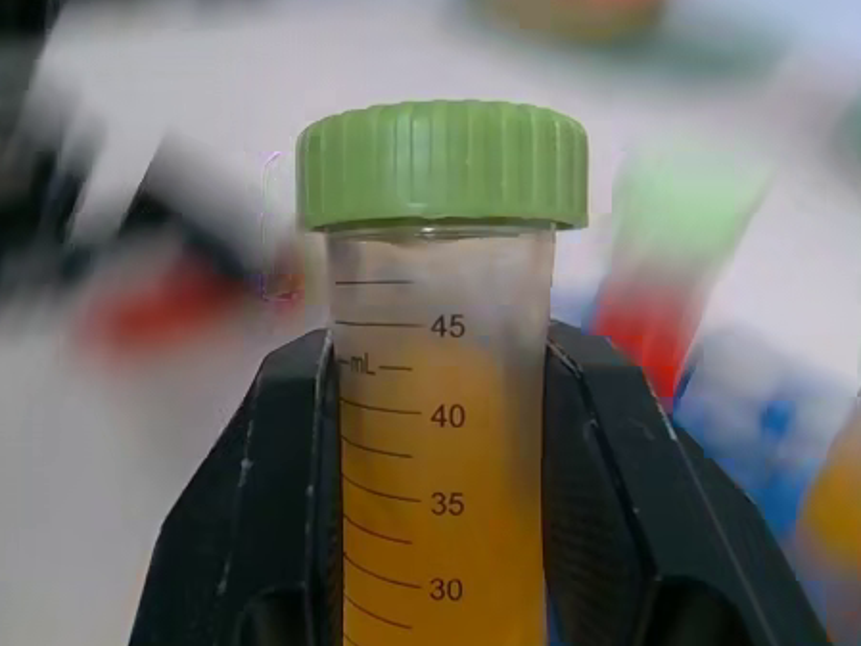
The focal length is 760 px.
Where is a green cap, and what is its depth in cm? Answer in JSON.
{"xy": [432, 160], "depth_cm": 7.8}
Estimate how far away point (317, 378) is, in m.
0.08
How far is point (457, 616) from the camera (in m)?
0.09
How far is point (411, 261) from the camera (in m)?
0.08
